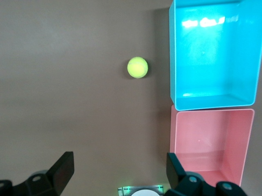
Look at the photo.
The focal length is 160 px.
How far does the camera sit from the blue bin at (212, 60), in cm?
Approx. 53.6 centimeters.
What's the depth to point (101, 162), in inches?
Approx. 25.4 inches.
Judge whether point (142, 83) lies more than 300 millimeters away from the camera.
Yes.
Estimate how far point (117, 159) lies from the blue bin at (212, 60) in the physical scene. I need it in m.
Approx. 0.512 meters.
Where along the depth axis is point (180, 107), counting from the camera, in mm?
Approx. 492 millimeters.
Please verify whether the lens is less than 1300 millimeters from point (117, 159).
Yes.
